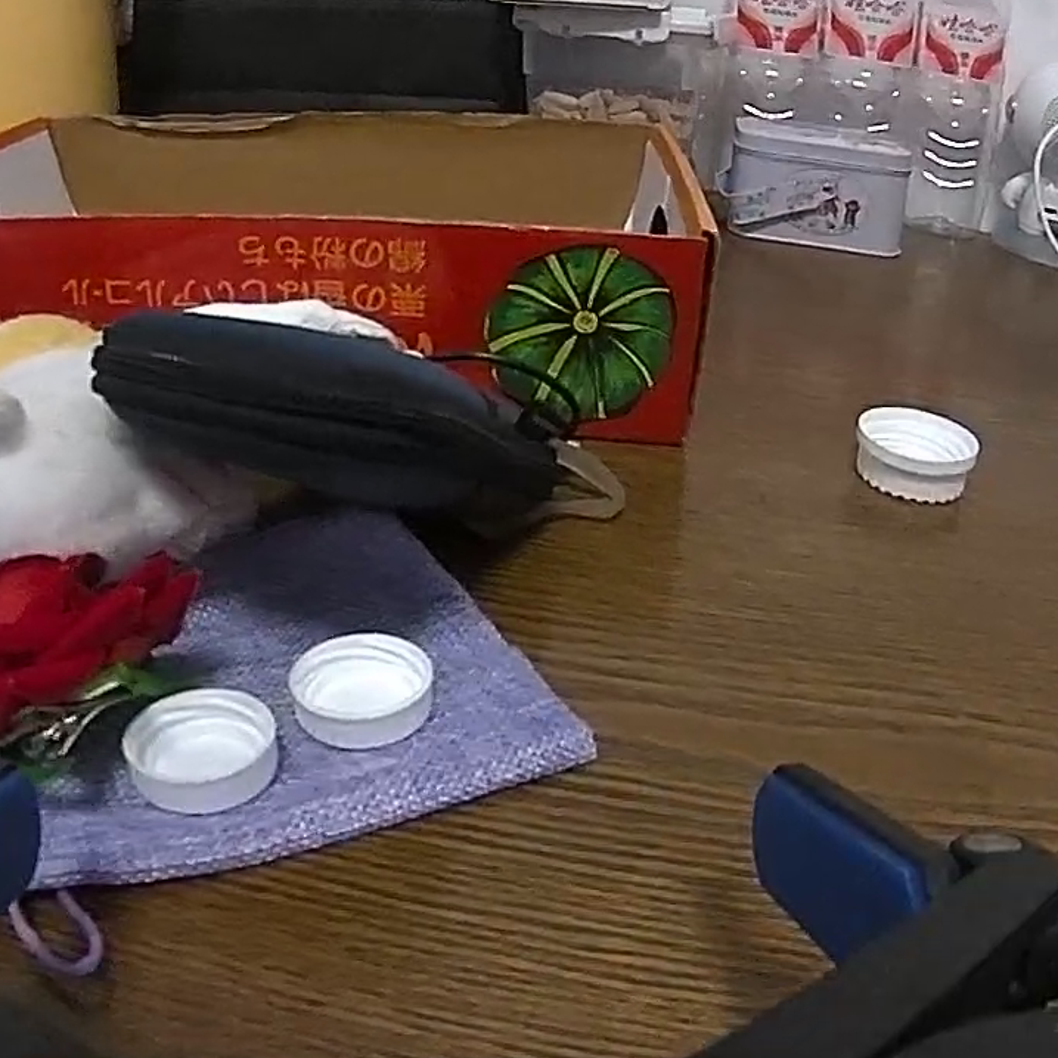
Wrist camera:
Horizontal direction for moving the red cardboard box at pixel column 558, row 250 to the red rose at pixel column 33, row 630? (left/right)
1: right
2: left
2: left
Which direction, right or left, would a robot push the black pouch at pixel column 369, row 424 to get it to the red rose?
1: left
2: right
1: left
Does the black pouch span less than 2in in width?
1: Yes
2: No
1: Yes
